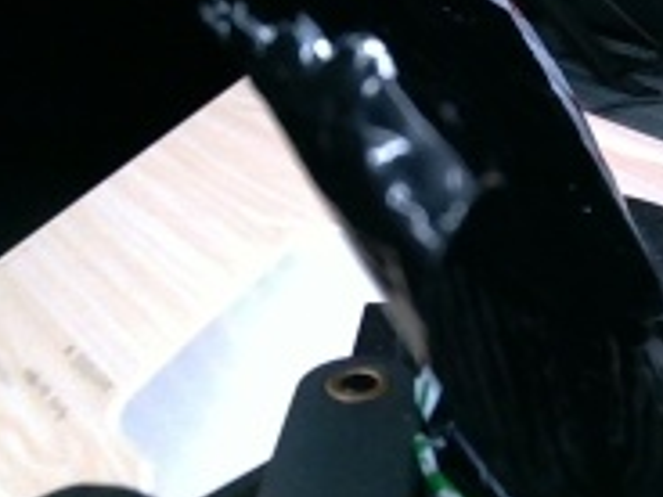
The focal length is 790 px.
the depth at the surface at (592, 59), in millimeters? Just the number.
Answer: 1379
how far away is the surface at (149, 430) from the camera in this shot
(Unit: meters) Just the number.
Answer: 0.341
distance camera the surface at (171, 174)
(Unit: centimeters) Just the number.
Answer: 57.4
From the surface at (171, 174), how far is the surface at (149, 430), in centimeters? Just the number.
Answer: 26.8
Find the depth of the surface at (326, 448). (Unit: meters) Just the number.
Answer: 0.069
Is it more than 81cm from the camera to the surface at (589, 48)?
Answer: Yes.
